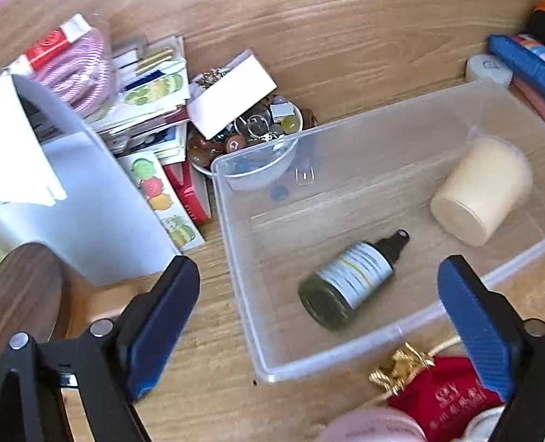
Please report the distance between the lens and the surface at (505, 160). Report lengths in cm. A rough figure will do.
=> about 19cm
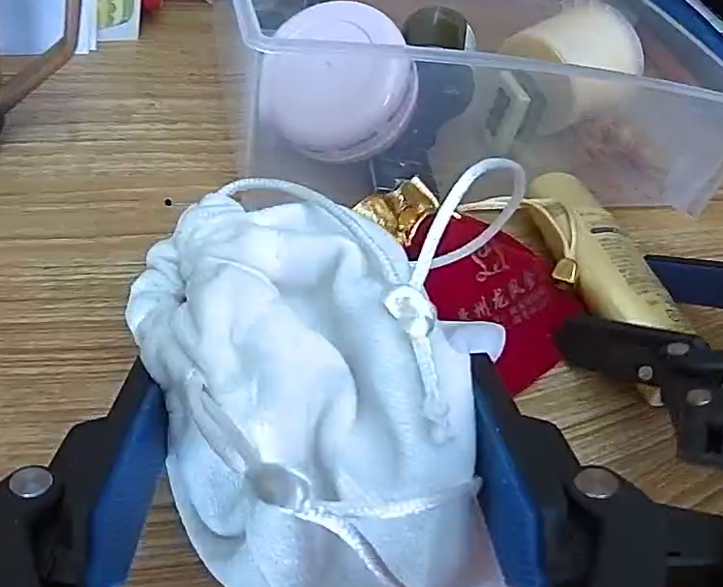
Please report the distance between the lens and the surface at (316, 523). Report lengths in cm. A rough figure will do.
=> about 9cm
